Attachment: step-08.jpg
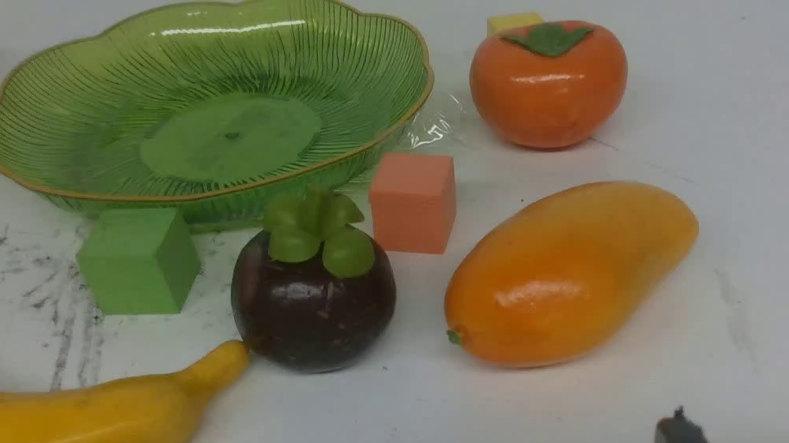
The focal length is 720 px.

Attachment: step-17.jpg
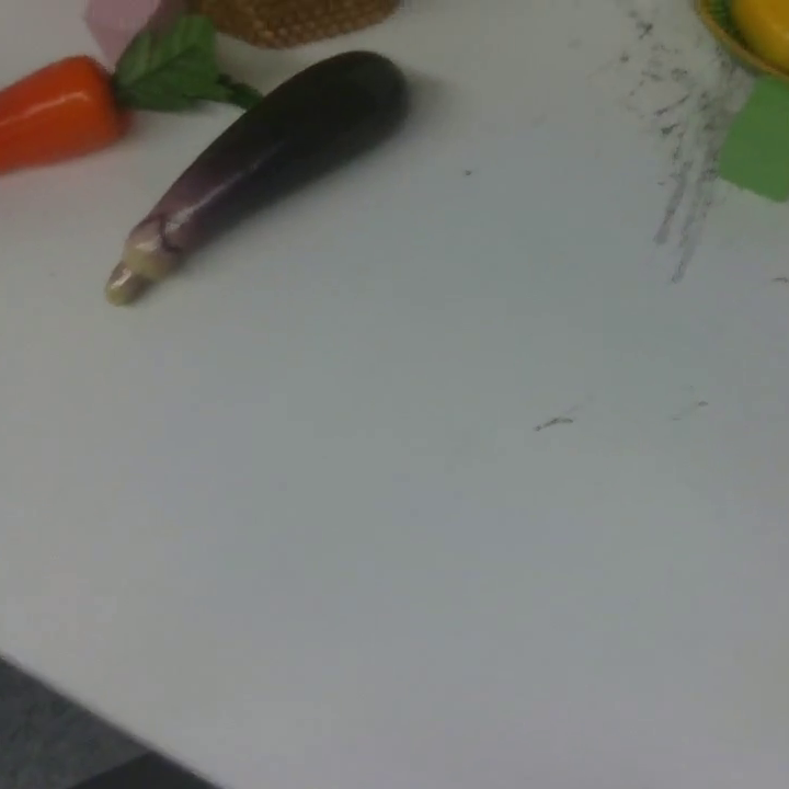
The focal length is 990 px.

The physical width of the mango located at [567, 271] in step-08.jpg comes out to 65 mm.
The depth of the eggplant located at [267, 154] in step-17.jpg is 469 mm.
